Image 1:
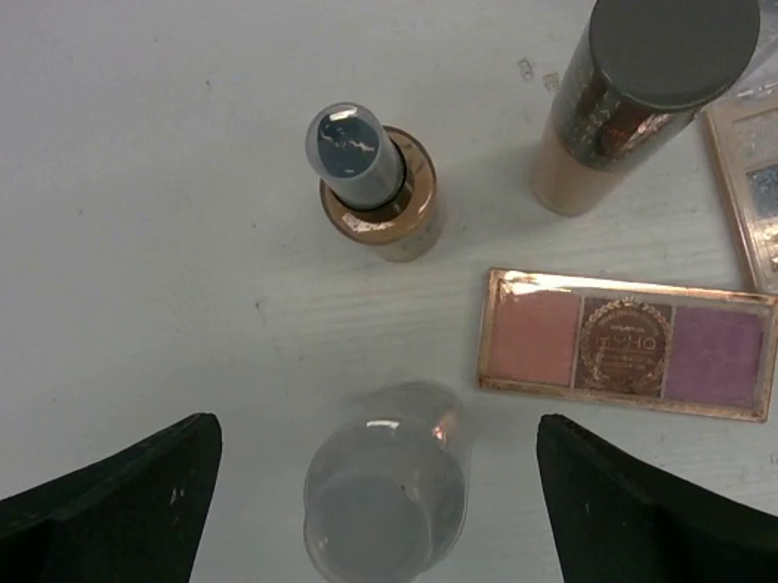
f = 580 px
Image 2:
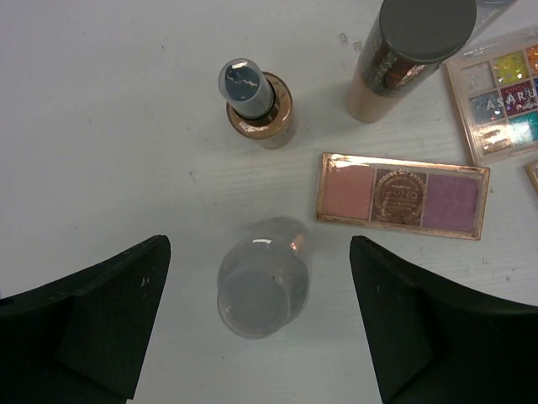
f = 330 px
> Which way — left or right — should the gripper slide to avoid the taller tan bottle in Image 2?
left
